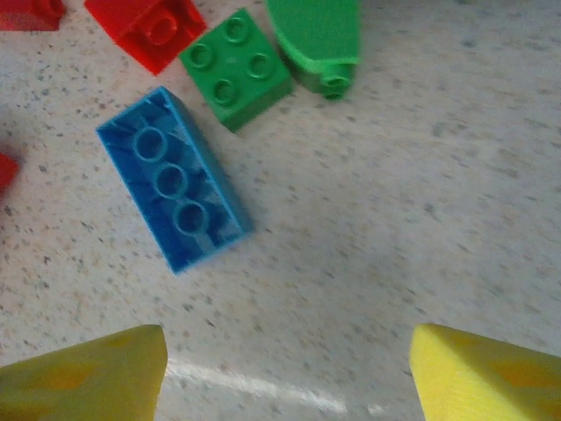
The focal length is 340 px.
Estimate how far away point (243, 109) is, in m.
0.129
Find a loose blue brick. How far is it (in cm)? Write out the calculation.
Position in the image: (174, 180)
Edge pixels: (133, 103), (216, 252)
Size in the image = √((216 - 133)² + (252 - 103)²) = 171 px
Physical size ≈ 6.3 cm
Distance = focal length · physical size / size in the image = 340 · 6.3 / 171 = 12.5 cm
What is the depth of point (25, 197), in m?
0.158
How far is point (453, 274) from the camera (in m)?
0.138
